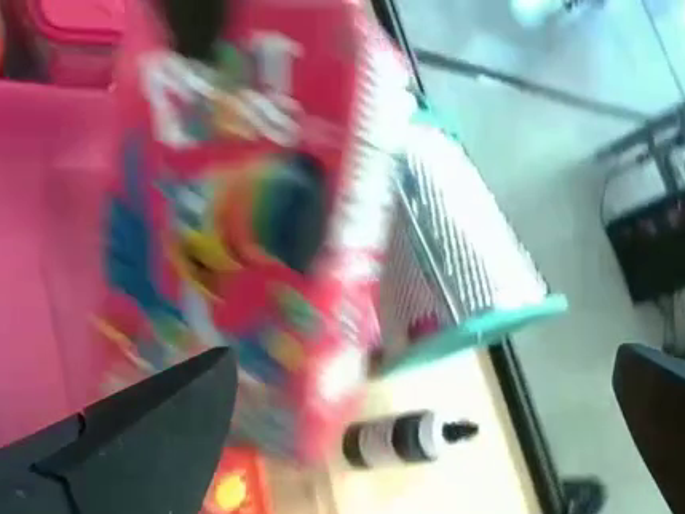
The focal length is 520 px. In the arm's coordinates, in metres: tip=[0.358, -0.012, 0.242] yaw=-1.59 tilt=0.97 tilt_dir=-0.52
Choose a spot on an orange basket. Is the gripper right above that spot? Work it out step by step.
Orange basket: at (235, 513)
Going straight down, the gripper lands at: (323, 411)
Gap right in the picture ≈ 0.038 m (as if seen from straight overhead; perspective puts the point's pixel left of the landing spot)
Gap up in the picture ≈ -0.022 m
Picture right, in the arm's axes = (cos(yaw), sin(yaw)) = (cos(-1.59), sin(-1.59)) = (-0.019, -1.000)
Picture up, in the arm's axes = (-sin(yaw), cos(yaw)) = (1.000, -0.019)
Move = gap right * picture right + gap up * picture up = 0.038 * (-0.019, -1.000) + (-0.022) * (1.000, -0.019) = (-0.023, -0.038) m
Goal = tip + move = (0.358, -0.012) + (-0.023, -0.038) = (0.335, -0.050) m
Length of the move = sqrt((-0.023)^2 + (-0.038)^2) = 0.044 m
Lined up (within 0.02 m)? 0.044 >= 0.02, so no
